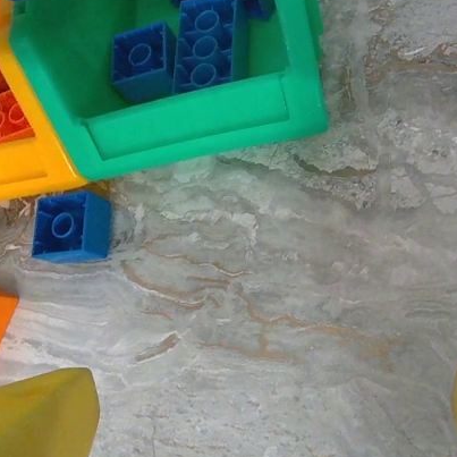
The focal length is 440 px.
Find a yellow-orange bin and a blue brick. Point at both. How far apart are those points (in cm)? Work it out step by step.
Yellow-orange bin: pixel (27, 167), depth ≈ 21.6 cm
Blue brick: pixel (73, 219), depth ≈ 22.0 cm
Difference in the image plane ≈ 3.3 cm
Depth difference = 22.0 - 21.6 = 0.4 cm
Distance = √(difference in the image plane² + depth difference²) = √(3.3² + 0.4²) = 3.3 cm
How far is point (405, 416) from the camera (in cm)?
17.2
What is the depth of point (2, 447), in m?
0.064
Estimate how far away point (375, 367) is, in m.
0.181
